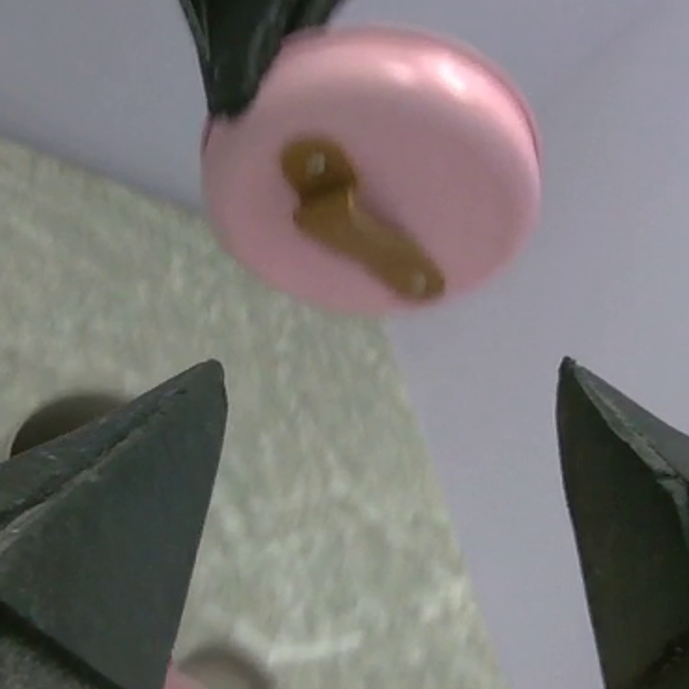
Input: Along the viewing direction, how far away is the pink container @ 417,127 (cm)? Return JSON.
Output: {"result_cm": 20.1}
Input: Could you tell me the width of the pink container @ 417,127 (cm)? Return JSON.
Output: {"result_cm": 9.9}
